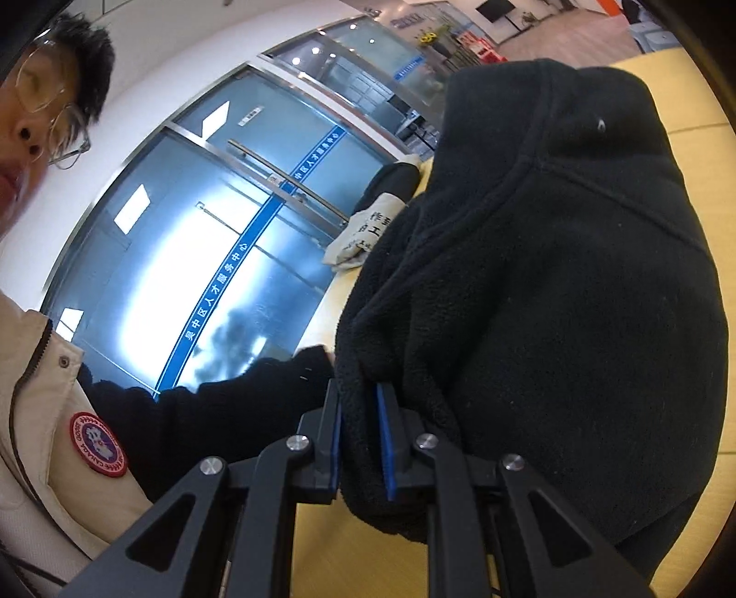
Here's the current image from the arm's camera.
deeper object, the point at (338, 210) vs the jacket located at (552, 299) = the point at (338, 210)
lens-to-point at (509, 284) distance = 5.0 in
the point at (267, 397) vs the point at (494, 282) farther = the point at (267, 397)
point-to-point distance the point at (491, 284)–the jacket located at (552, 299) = 1.3 in
